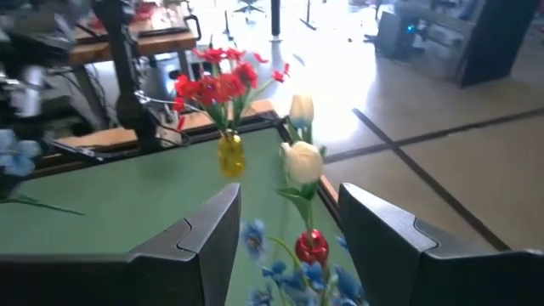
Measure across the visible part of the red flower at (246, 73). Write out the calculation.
Real size ~ 5.3 cm
Endpoints: (238, 64), (256, 84)
Size in pixels = sqrt((256 - 238)**2 + (84 - 64)**2) = 27 px
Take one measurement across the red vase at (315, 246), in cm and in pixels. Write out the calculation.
Real size ~ 4.7 cm
Endpoints: (295, 242), (328, 250)
Size in pixels = sqrt((328 - 295)**2 + (250 - 242)**2) = 34 px
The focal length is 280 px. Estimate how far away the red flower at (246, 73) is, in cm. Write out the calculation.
Depth = focal length * real size / size in pixels = 280 * 5.3 / 27 = 55.0 cm
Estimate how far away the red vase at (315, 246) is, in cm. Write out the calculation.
Depth = focal length * real size / size in pixels = 280 * 4.7 / 34 = 38.7 cm
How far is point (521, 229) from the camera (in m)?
1.484
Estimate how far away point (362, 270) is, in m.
0.087
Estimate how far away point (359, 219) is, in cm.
8.7
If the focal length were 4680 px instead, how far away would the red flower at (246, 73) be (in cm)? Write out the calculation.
Depth = focal length * real size / size in pixels = 4680 * 5.3 / 27 = 918.7 cm
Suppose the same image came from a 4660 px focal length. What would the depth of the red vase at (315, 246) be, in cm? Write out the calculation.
Depth = focal length * real size / size in pixels = 4660 * 4.7 / 34 = 644.2 cm
